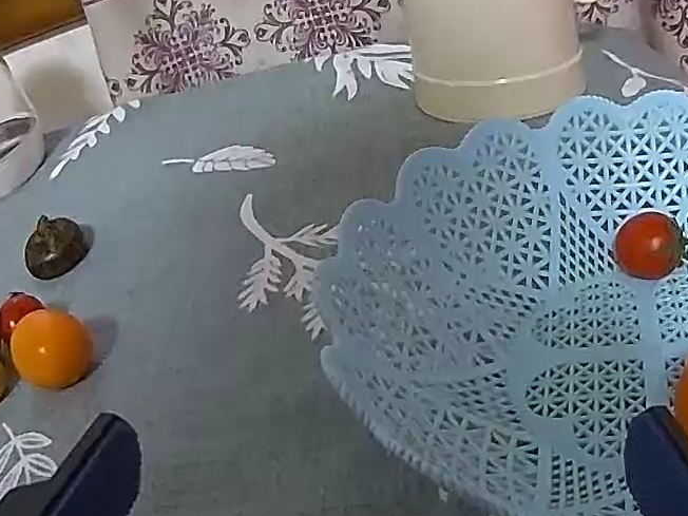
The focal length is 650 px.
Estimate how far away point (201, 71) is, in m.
0.678
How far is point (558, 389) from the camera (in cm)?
21.3
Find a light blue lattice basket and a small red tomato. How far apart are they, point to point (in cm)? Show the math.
Light blue lattice basket: at (491, 347), depth ≈ 23.6 cm
Small red tomato: at (649, 242), depth ≈ 23.9 cm
Offset across the image ≈ 7.5 cm
Depth offset = 23.9 - 23.6 = 0.3 cm
Total distance = √(offset across the image² + depth offset²) = √(7.5² + 0.3²) = 7.5 cm
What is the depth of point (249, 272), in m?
0.320
